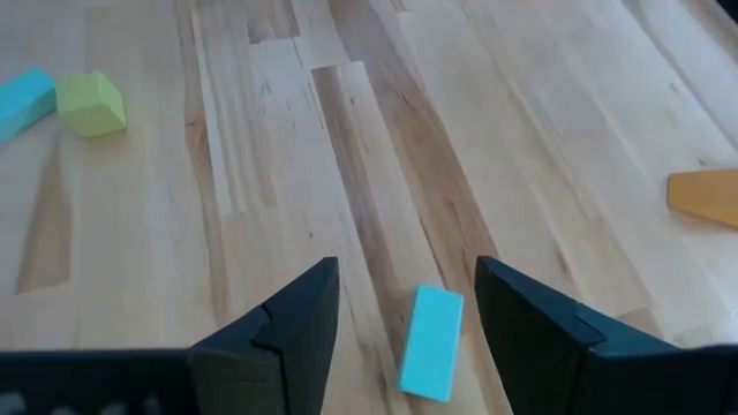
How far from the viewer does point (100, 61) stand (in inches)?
11.81

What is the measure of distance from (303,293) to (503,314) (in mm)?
46

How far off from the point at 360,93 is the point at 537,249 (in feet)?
0.589

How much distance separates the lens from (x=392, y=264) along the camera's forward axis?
0.247 m

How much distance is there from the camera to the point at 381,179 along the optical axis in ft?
0.892

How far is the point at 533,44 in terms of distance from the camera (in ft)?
1.099

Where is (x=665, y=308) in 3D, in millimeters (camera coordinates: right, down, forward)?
(193, 66, 245)

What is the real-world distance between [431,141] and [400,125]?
0.090 feet

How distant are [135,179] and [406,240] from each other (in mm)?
195

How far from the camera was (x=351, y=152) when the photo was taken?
279 mm

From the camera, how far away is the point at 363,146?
282 millimetres

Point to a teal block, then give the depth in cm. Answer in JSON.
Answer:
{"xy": [430, 344], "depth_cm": 21.4}

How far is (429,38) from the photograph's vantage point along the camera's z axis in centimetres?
33.1

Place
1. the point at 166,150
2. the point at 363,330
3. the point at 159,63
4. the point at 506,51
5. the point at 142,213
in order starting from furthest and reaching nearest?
the point at 506,51 > the point at 159,63 > the point at 166,150 > the point at 142,213 > the point at 363,330

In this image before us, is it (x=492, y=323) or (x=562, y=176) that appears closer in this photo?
(x=492, y=323)

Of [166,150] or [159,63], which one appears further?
[159,63]

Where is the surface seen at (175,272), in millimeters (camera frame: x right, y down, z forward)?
(-128, 40, 236)

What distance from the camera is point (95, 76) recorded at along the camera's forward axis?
0.842 feet
